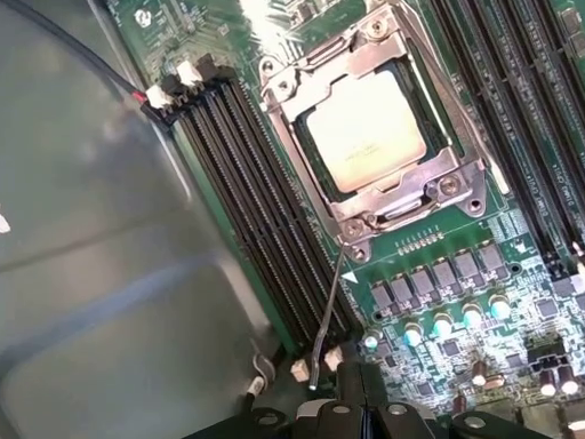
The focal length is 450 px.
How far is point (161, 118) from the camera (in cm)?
21.7
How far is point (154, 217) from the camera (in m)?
0.203
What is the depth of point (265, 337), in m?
0.243
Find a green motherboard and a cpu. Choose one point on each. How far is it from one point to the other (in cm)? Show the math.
Green motherboard: at (531, 281), depth ≈ 19.4 cm
Cpu: at (366, 129), depth ≈ 19.0 cm
Gap across the image ≈ 9.7 cm
Depth gap = 19.4 - 19.0 = 0.4 cm
Distance = √(gap across the image² + depth gap²) = √(9.7² + 0.4²) = 9.7 cm
